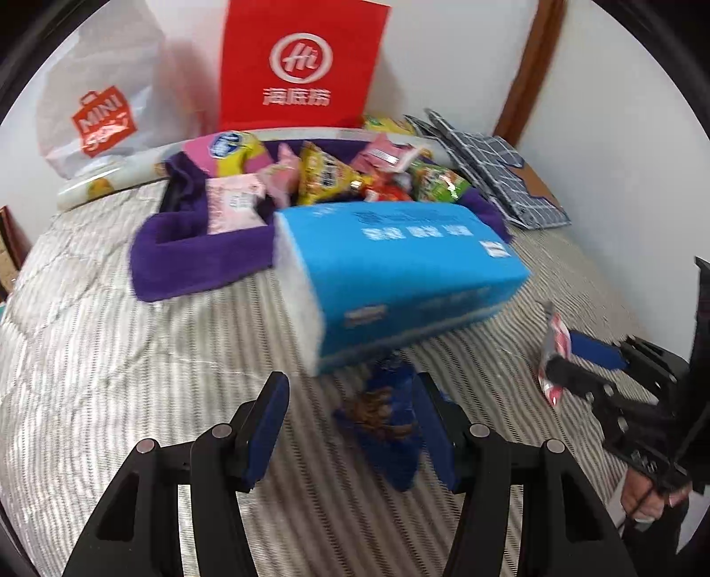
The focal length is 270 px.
Is point <498, 103> farther from the camera than the blue packet at <386, 422>, or is it the other way around? point <498, 103>
How distant is point <565, 233> from the blue packet at <386, 422>? Measure in millimeters. Just the number. 541
the depth at point <360, 89>? Measure in millimeters. Just the number. 317
Point <291, 481> is how far from the camera? Measure in millimeters. Just the number. 108
What distance is point <565, 233> from the camera at? Measure in millimeters. Just the number. 405
Let me know the depth of point <154, 311>. Measure in millimeters. Just the number. 152
